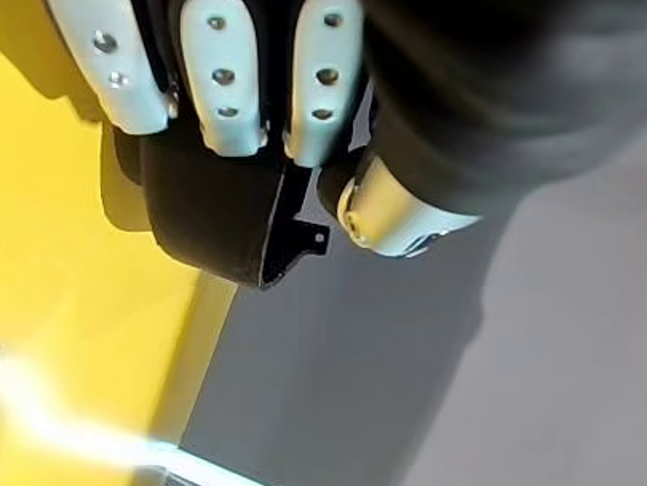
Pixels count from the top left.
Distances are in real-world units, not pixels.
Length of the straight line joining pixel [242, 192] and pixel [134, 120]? 28 mm
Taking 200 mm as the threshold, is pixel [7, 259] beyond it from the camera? no
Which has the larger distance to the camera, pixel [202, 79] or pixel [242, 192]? pixel [242, 192]
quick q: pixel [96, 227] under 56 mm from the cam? no
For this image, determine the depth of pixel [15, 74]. 90 mm
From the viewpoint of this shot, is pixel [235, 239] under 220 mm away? yes
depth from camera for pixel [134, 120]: 96 mm
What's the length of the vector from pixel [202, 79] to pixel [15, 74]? 39 mm
